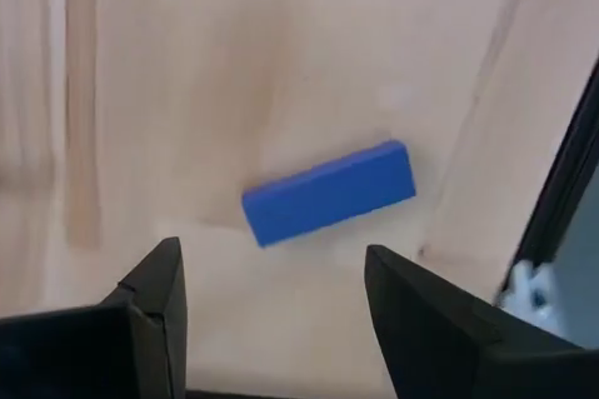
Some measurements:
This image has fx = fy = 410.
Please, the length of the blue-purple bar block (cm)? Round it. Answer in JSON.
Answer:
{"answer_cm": 8}
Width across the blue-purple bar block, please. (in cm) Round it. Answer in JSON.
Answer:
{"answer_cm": 3}
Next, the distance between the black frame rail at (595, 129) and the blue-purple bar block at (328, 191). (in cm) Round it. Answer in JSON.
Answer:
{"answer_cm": 13}
